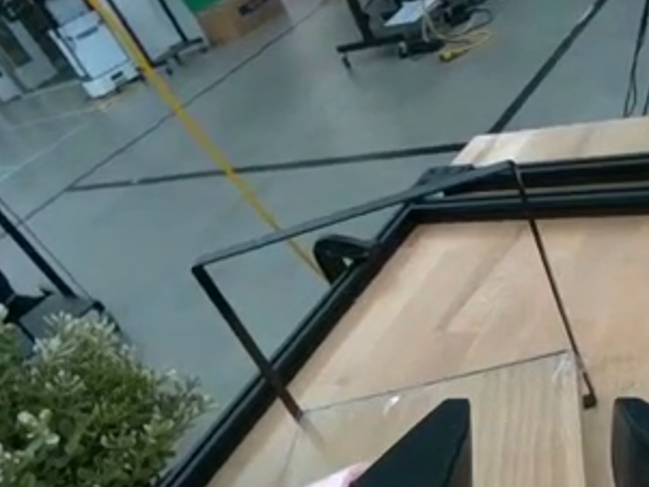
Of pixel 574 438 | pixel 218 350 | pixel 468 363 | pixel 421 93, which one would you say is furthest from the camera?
pixel 421 93

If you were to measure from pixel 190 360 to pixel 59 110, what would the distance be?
410.8cm

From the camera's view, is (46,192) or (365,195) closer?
(365,195)

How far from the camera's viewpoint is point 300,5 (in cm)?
598.5

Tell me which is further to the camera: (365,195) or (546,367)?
(365,195)

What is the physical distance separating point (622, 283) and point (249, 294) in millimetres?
2172

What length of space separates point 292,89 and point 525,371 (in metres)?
4.324

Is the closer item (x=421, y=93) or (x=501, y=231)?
(x=501, y=231)

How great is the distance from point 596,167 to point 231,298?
2.107m

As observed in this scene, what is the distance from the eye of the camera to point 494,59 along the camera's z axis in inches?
137.45

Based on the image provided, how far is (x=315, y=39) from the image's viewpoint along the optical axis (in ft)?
17.504

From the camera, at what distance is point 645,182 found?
59.2 cm

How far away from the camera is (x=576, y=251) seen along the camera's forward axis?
571 mm

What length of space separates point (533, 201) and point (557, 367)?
269 millimetres

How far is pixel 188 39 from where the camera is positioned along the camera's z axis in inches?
243.07

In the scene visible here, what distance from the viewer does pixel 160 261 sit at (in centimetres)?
324.0

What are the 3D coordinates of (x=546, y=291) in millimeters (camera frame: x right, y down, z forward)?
(180, 39, 546)

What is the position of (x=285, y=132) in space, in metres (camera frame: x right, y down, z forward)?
(-0.185, -0.591, 3.939)

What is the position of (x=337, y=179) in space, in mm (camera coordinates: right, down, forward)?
(70, -272, 3111)

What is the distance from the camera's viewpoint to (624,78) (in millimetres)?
2701

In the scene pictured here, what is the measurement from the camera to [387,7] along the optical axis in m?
4.555

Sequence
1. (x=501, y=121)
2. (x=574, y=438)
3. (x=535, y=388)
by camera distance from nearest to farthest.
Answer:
1. (x=574, y=438)
2. (x=535, y=388)
3. (x=501, y=121)

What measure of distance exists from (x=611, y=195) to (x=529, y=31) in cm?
329.6
